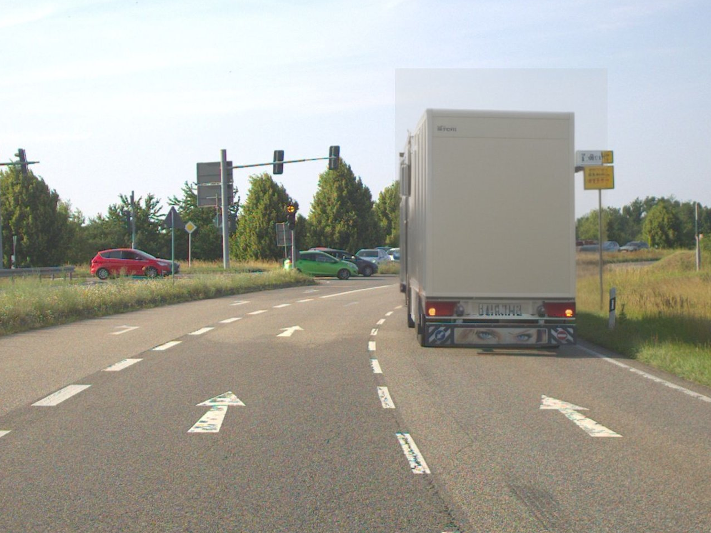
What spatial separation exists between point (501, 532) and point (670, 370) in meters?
15.8

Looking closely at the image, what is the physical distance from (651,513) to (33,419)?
7758 mm

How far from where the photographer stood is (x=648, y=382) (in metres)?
23.7

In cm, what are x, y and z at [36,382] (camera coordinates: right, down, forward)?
(-383, 138, 2280)

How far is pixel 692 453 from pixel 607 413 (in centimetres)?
404

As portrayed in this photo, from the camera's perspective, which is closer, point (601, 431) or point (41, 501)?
point (41, 501)

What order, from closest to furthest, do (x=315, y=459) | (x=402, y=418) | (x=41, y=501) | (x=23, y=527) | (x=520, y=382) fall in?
(x=23, y=527), (x=41, y=501), (x=315, y=459), (x=402, y=418), (x=520, y=382)

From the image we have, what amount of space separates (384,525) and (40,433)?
6.25 metres

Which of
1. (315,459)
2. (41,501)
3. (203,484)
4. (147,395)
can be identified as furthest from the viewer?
(147,395)

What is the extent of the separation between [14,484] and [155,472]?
47.7 inches

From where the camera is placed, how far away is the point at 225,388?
21.7 metres

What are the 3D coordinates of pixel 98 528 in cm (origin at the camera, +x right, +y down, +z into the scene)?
(-146, 148, 1076)

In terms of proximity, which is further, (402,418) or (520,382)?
(520,382)

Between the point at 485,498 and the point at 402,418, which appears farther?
the point at 402,418

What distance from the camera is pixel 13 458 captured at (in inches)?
565

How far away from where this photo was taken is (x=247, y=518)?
1114 cm

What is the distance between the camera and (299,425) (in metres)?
17.4

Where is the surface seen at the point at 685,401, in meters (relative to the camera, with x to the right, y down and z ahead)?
(3.57, 1.45, 20.73)

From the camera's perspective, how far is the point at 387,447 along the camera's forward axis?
50.3 feet

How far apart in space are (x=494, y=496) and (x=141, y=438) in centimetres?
455

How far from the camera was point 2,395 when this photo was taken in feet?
67.8

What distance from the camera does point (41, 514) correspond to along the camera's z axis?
11.2 meters

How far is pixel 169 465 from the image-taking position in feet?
45.6
